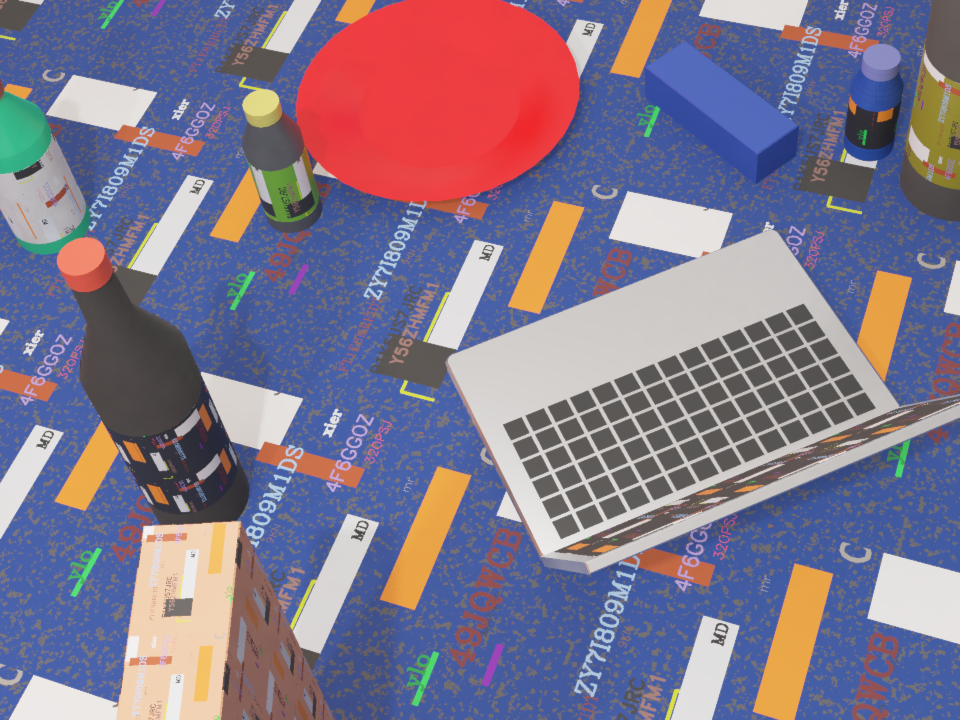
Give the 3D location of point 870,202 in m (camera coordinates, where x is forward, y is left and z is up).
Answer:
(1.295, -0.331, 0.134)

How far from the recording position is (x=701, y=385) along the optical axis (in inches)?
46.91

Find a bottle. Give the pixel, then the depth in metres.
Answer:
[874, 104], 1.264 metres

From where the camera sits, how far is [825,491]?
1.142 m

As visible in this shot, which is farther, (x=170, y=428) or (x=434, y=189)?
(x=434, y=189)

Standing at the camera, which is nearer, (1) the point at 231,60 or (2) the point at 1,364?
(2) the point at 1,364

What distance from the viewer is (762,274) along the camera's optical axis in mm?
1248

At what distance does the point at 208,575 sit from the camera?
2.586 ft

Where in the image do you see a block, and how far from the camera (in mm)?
(721,112), 1317 mm

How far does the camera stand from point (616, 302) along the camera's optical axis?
1.247 metres

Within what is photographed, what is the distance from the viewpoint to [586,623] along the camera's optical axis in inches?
43.34

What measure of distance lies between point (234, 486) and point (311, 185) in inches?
11.62

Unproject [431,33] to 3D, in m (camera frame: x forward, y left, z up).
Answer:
(1.453, 0.046, 0.311)

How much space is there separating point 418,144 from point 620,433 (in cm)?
36.4

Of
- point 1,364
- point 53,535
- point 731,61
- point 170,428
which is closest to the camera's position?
point 170,428

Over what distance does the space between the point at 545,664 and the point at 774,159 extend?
19.44 inches

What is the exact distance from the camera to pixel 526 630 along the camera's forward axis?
1.102m

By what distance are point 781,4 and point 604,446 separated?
521 mm

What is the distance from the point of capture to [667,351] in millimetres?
1214
